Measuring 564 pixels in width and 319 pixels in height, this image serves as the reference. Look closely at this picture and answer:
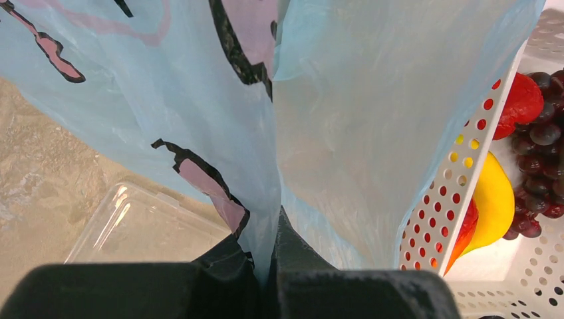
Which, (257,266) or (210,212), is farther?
(210,212)

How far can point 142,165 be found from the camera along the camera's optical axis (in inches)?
9.07

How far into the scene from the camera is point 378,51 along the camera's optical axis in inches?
9.20

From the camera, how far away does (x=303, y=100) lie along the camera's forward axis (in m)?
0.245

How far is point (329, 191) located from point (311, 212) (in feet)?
0.089

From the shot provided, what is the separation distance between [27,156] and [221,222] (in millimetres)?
158

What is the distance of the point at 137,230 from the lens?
0.249m

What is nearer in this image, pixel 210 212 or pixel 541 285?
pixel 210 212

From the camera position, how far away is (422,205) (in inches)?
10.13

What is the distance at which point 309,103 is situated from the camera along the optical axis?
0.812 feet

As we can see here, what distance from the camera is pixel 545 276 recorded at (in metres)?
0.322

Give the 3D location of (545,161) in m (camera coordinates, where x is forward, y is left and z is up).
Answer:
(0.276, -0.253, 0.001)

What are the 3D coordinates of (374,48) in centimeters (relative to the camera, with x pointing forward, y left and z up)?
(23.3, -7.2, 9.3)

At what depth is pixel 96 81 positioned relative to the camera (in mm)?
198

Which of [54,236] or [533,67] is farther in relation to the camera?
[533,67]

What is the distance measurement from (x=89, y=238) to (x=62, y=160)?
70 mm

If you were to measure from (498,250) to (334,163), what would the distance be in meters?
0.249

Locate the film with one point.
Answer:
(346, 100)
